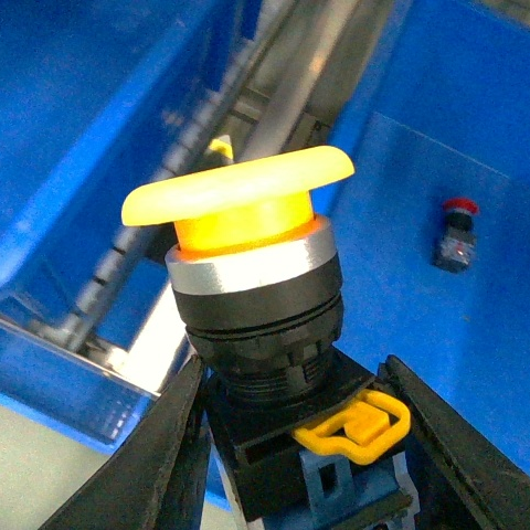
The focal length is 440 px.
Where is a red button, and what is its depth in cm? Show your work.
Location: (457, 234)
Endpoints: (443, 232), (476, 238)
Span in pixels = sqrt((476 - 443)^2 + (238 - 232)^2) = 34 px
Physical span ≈ 3.6 cm
Depth = focal length * physical span / span in pixels = 440 * 3.6 / 34 = 46.6 cm
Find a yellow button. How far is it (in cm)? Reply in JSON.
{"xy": [239, 199], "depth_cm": 6.8}
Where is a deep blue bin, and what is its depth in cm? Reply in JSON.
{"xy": [529, 332], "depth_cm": 45.7}
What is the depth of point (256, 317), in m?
0.073
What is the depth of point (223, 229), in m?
0.073
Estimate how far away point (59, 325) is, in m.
0.377
